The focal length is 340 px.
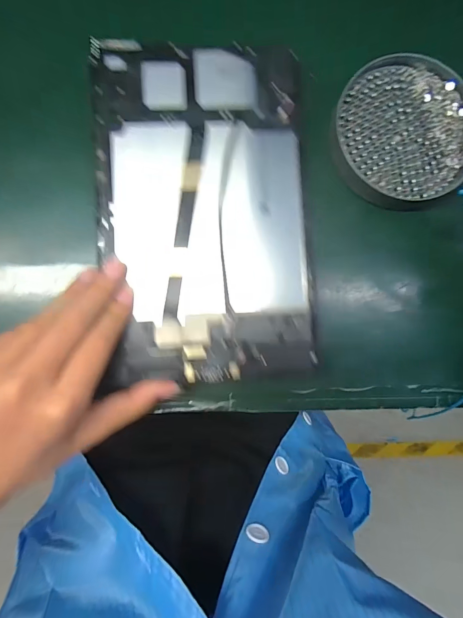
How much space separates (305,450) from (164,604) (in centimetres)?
24.7

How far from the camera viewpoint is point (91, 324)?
0.688 feet

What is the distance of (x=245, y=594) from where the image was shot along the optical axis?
0.796ft

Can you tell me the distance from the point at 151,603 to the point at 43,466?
0.465 ft

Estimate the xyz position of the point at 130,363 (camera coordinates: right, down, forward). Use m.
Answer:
(-0.070, 0.038, 0.233)

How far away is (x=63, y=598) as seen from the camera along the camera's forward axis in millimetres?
313

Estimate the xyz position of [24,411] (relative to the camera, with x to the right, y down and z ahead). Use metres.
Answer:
(-0.110, 0.054, 0.180)

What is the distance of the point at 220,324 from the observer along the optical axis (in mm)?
237

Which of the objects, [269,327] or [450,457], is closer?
[269,327]

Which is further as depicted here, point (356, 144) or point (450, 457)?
point (450, 457)

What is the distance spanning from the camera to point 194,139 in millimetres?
244

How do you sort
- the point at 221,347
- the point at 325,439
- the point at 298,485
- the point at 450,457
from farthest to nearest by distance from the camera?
the point at 450,457 → the point at 325,439 → the point at 298,485 → the point at 221,347

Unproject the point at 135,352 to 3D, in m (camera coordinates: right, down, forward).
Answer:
(-0.066, 0.030, 0.235)

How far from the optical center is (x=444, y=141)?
271 mm

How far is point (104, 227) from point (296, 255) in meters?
0.136

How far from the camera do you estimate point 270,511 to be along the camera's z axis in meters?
0.327

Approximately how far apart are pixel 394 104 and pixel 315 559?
0.357 meters

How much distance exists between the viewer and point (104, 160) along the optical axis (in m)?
0.238

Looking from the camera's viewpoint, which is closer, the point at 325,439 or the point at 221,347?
the point at 221,347

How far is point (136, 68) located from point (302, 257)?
180mm

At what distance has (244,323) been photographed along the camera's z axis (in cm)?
23.8

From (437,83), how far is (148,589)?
452mm

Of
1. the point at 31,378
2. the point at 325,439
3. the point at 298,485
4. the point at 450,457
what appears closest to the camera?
the point at 31,378
